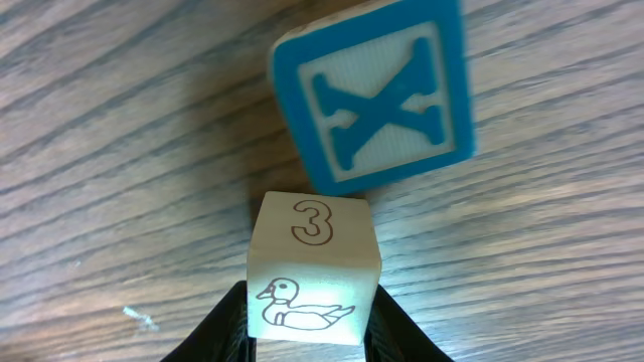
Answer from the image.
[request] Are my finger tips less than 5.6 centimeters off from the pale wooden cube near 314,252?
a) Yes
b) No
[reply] a
